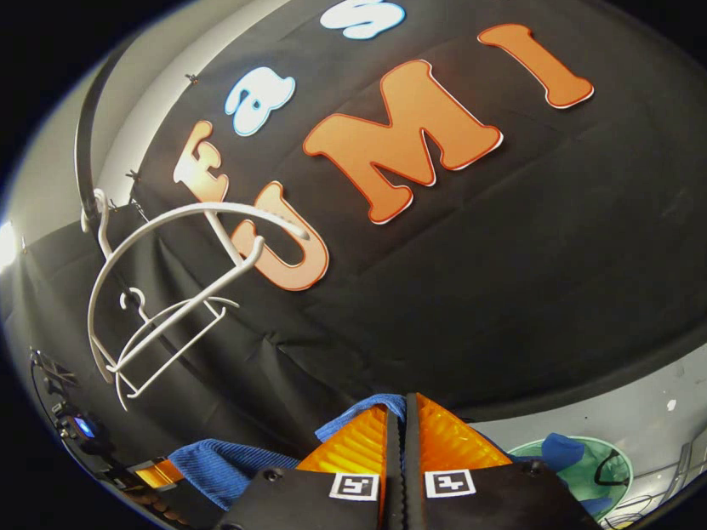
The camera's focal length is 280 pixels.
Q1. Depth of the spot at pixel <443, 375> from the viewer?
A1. Somewhere near 85.3 cm.

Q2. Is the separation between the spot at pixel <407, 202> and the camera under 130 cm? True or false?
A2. True

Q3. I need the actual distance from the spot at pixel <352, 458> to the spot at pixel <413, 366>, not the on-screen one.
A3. It comes to 85.9 cm.

